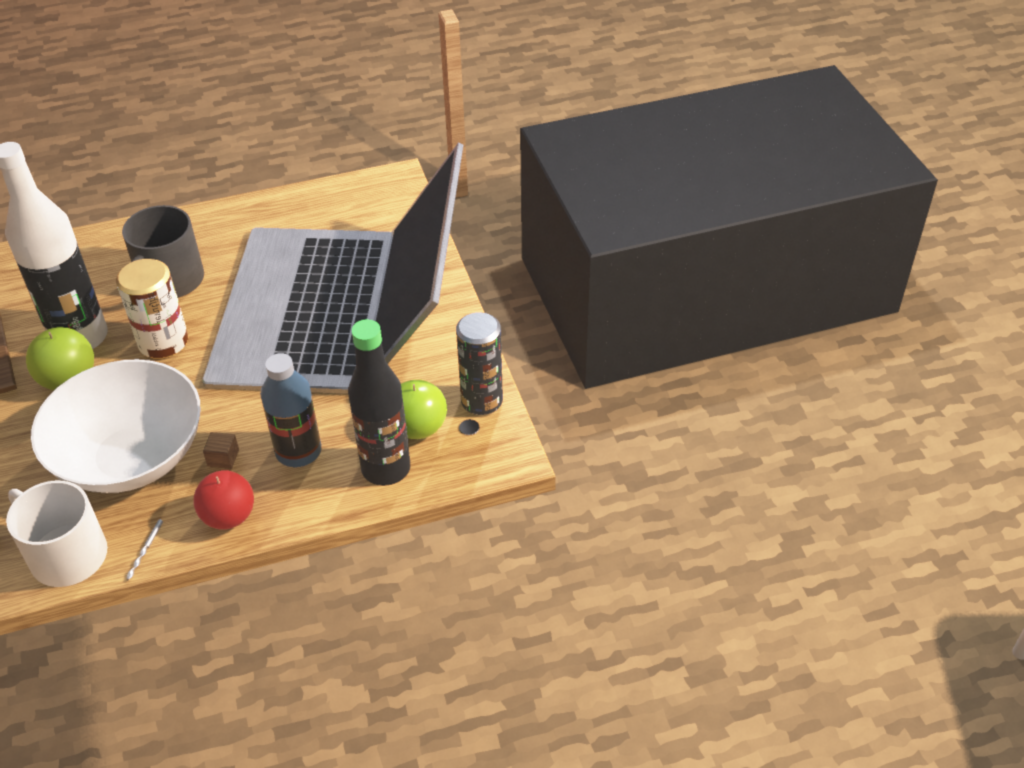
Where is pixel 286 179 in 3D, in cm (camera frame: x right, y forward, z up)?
(-59.7, 324.7, 54.2)

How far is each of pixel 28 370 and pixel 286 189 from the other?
49.1cm

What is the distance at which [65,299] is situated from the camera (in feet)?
5.07

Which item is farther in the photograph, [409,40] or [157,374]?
[409,40]

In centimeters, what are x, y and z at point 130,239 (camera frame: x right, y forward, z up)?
(-51.9, 166.8, 19.7)

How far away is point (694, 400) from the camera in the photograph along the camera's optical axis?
268.9 centimetres

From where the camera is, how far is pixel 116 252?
5.747 ft

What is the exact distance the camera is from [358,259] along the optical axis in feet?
5.62

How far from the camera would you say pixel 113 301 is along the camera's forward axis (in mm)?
1682

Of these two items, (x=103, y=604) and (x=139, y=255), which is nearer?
(x=103, y=604)

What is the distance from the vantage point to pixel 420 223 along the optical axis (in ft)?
5.34

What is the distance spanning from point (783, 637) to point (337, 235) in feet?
3.77

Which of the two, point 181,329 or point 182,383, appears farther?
point 181,329

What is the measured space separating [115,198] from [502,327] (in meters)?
1.13

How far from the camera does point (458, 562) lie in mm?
2408

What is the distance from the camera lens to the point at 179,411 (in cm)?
150.9

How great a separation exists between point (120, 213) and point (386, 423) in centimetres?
204.3

